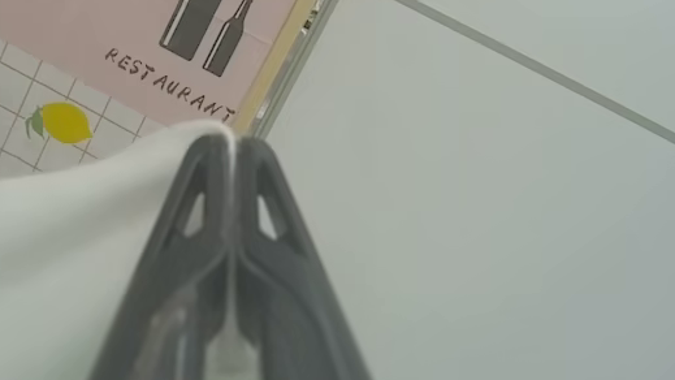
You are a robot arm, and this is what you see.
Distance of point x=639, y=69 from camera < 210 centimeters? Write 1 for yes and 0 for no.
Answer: 1
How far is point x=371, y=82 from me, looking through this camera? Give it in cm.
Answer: ~92.8 centimeters
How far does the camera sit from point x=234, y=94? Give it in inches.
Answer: ~29.6 inches
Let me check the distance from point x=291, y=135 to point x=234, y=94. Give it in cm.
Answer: ~19.8 centimeters
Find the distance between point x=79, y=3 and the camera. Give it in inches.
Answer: ~28.1 inches
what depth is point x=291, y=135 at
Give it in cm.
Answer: ~94.0 centimeters
